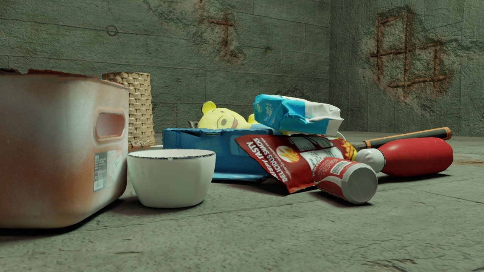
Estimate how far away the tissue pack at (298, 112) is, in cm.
66.9
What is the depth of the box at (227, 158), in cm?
65.0
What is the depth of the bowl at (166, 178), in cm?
45.7
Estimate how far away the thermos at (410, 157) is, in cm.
64.9
